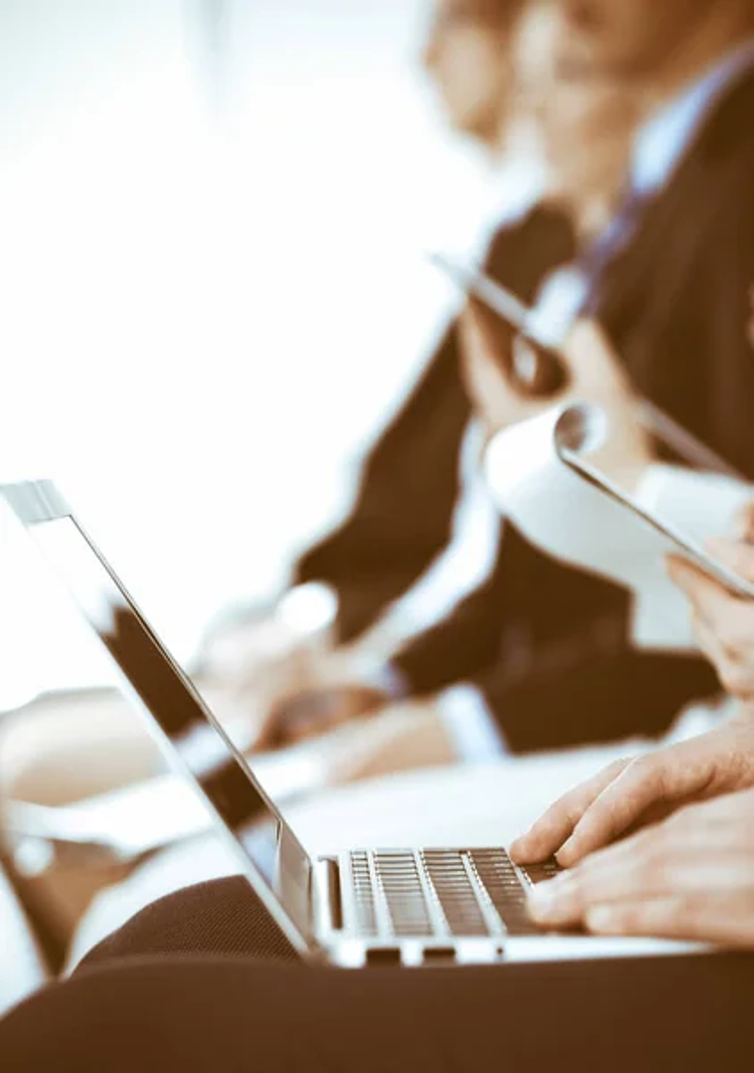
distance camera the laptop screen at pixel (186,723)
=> About 65.9 cm.
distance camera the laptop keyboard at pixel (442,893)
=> About 65.4 cm.
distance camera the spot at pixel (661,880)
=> About 61.7 cm.
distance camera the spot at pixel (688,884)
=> About 61.4 cm.
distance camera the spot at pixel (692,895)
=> About 61.1 cm.
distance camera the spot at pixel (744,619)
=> About 80.0 cm.
